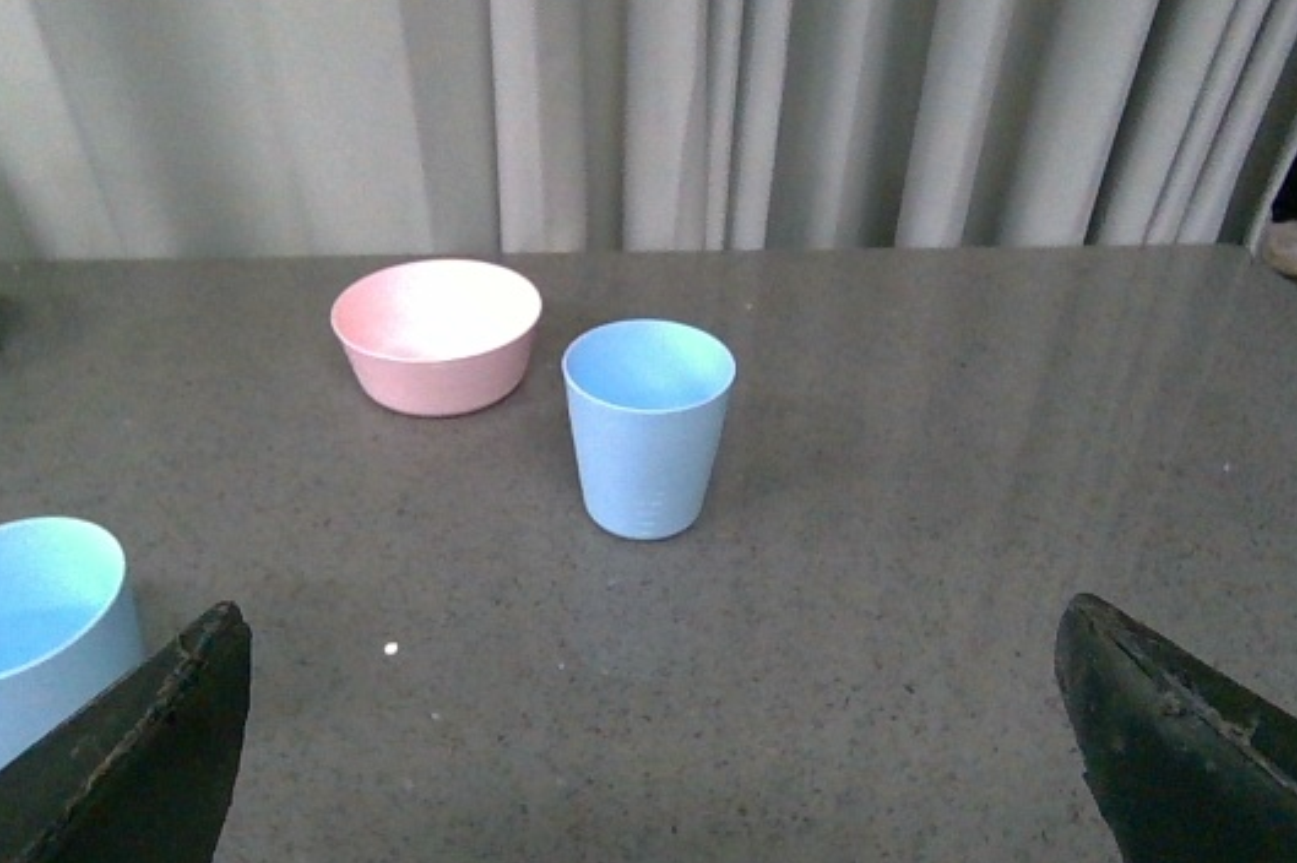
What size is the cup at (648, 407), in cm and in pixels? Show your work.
Physical size ≈ 10.3 cm
Edges: (648, 319), (648, 538)
Size in pixels = 538 − 319 = 219 px
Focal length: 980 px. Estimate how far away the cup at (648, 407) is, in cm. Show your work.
Distance from the camera = focal length × physical size / size in pixels = 980 × 10.3 / 219 = 46.1 cm
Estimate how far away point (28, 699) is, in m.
0.30
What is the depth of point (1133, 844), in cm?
8.8
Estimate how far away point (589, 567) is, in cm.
44.4
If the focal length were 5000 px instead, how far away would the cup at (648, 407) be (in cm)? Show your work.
Distance from the camera = focal length × physical size / size in pixels = 5000 × 10.3 / 219 = 235.2 cm
